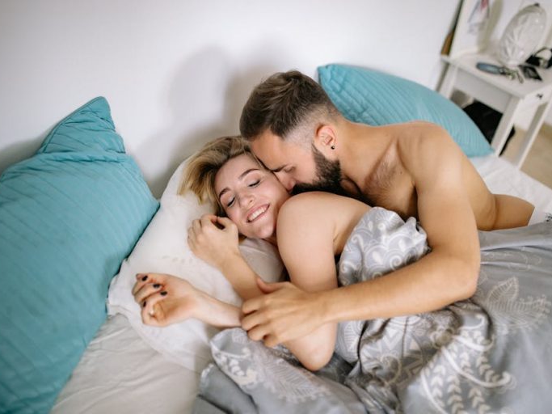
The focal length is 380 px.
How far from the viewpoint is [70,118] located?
976 mm

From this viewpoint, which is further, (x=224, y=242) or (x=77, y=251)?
(x=224, y=242)

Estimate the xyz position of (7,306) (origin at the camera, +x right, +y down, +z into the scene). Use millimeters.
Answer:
(-481, 178, 692)

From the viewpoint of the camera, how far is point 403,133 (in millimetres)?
1020

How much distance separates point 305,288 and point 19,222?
61 centimetres

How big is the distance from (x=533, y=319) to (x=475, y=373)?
171 millimetres

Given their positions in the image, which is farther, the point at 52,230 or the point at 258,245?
the point at 258,245

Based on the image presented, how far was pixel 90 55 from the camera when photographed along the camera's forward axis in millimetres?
971

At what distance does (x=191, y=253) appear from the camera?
3.32 feet

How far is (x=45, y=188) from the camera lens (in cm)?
82

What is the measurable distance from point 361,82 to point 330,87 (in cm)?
12

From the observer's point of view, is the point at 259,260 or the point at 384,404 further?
the point at 259,260

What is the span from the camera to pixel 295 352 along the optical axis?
2.80 feet

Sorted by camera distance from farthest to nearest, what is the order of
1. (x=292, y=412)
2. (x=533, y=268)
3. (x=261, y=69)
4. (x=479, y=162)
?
(x=479, y=162) → (x=261, y=69) → (x=533, y=268) → (x=292, y=412)

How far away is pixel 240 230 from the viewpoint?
3.69 ft

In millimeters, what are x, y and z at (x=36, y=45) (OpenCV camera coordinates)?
(-549, -370, 883)

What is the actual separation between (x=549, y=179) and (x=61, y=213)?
2961mm

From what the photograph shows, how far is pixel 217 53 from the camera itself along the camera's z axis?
3.98 ft

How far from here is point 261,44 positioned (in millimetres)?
1304

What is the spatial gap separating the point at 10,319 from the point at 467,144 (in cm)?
161

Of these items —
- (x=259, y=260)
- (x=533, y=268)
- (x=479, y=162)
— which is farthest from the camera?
(x=479, y=162)

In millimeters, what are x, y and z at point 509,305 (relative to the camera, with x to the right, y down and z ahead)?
(507, 213, 806)

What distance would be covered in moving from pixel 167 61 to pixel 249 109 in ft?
0.96
